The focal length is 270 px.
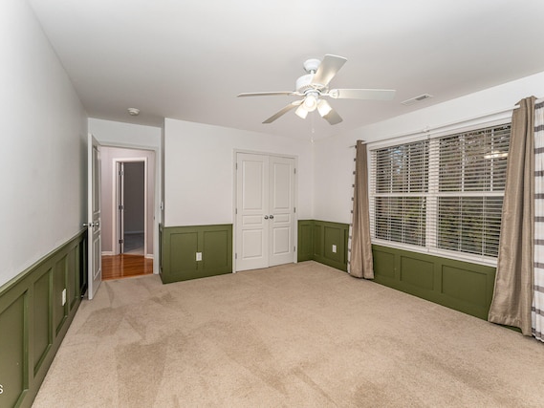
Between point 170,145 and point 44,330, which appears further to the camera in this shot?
point 170,145

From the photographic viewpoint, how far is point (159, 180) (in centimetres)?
459

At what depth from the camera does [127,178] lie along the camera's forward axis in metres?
8.58

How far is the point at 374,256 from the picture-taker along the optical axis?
4.17 meters

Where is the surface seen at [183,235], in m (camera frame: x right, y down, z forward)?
(-1.39, 0.49, 4.29)

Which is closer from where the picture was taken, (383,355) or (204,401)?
(204,401)

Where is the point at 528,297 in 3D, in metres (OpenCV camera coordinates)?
(2.34, 0.86, 2.45)

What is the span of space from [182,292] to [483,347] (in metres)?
3.35

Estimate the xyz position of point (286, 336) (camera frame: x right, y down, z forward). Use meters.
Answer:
(0.13, 1.23, 2.53)

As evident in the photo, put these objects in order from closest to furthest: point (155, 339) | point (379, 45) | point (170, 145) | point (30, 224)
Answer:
point (30, 224) < point (379, 45) < point (155, 339) < point (170, 145)

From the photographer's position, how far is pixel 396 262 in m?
3.84

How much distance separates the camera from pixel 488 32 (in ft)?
6.23

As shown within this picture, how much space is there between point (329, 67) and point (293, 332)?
228cm

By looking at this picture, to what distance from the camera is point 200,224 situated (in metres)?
4.44

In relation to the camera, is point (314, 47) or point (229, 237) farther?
point (229, 237)

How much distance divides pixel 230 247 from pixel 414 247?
2830mm

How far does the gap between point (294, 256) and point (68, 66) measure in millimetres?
4342

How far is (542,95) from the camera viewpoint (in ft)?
8.12

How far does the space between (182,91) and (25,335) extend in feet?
8.23

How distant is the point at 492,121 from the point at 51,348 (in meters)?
4.51

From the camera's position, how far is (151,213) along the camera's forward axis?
5692mm

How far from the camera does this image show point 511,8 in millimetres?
1652

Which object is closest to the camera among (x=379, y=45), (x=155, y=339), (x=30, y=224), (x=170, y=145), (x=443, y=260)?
(x=30, y=224)
